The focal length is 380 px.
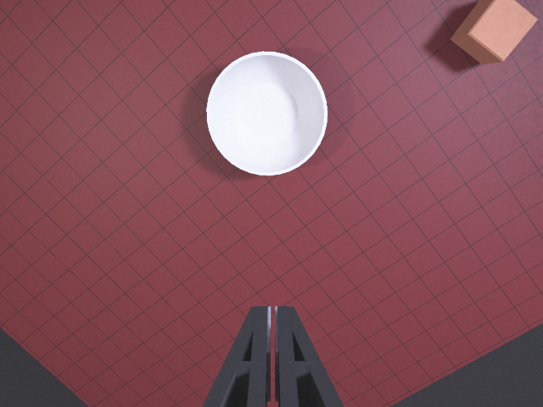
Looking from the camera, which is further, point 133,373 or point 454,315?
point 133,373

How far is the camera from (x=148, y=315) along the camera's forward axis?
0.476 metres

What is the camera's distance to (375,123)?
15.37 inches

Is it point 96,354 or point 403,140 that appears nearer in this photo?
point 403,140

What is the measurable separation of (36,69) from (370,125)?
1.155 ft

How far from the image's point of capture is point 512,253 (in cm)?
42.4

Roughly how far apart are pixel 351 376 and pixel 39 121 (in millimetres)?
479

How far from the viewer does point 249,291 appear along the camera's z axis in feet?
1.501

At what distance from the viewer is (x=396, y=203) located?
41.4 cm

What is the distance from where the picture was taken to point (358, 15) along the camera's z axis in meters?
0.361

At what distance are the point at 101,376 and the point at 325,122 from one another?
445 millimetres

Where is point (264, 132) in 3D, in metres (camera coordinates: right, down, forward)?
(-0.008, -0.074, 0.396)

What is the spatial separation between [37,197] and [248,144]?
0.839 ft

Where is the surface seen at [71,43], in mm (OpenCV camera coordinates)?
(-203, -163, 384)

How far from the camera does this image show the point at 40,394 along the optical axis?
1.504m

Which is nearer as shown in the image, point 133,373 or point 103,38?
point 103,38

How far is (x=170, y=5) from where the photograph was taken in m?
0.368

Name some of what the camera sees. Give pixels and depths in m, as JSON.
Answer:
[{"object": "block", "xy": [493, 30], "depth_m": 0.322}, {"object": "bowl", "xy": [266, 113], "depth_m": 0.390}]
